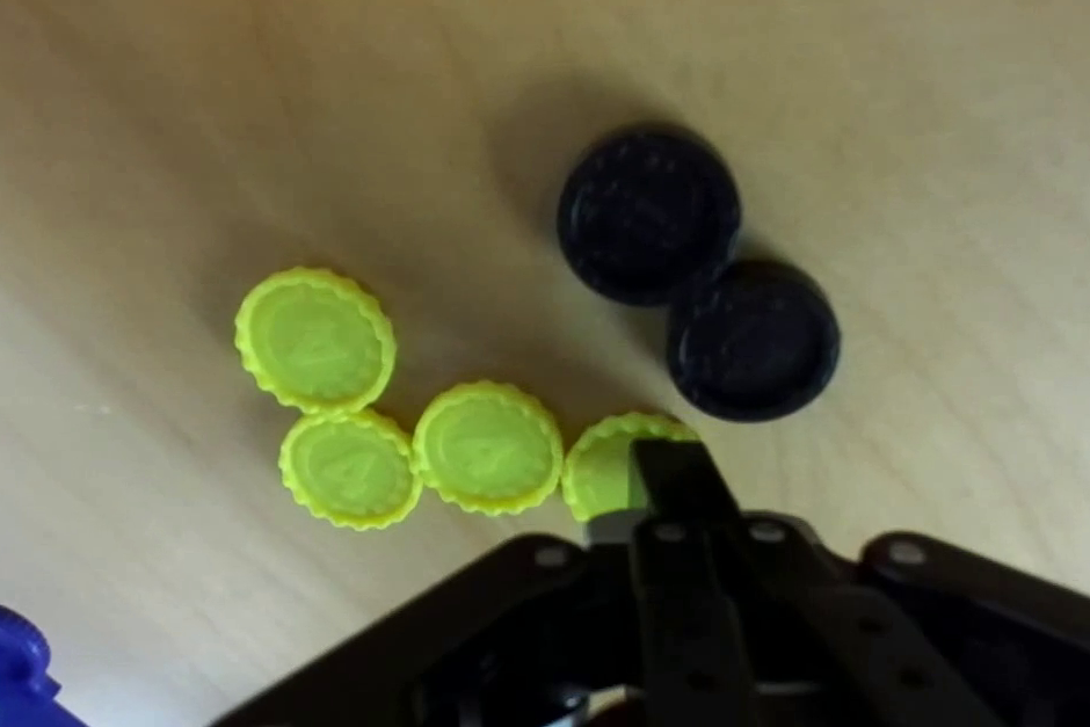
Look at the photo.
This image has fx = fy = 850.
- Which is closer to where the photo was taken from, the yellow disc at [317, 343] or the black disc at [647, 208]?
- The black disc
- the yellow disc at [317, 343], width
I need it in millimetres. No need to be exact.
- 32mm
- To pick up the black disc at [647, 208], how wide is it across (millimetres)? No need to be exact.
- 30mm
